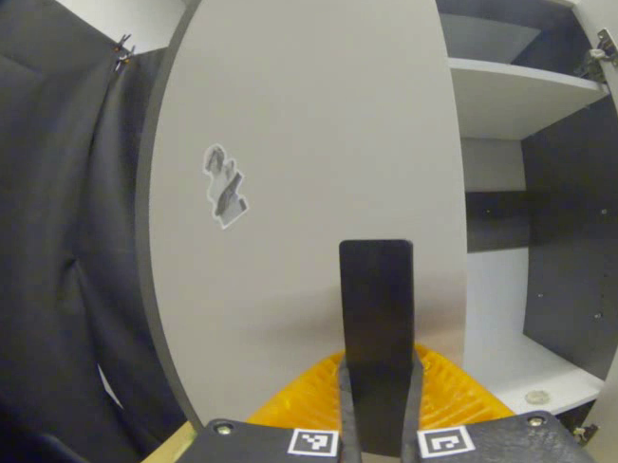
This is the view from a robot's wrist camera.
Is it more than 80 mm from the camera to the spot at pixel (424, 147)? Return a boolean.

True

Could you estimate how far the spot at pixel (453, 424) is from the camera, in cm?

7.2 cm.

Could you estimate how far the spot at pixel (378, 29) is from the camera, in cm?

16.8 cm.

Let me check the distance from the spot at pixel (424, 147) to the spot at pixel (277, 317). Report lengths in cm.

14.7 cm.

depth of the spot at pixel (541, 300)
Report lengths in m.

0.387 m.

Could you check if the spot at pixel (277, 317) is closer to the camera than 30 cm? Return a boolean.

True

